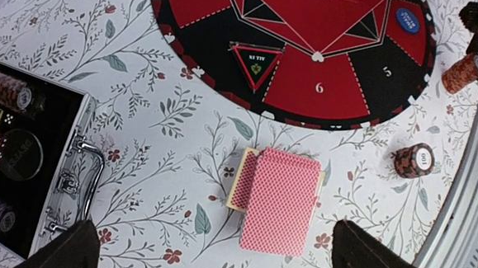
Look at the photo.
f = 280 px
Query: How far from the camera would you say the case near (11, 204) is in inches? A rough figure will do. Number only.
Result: 10
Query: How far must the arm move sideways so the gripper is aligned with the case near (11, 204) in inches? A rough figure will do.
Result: 9 to the left
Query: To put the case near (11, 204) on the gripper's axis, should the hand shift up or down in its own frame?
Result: down
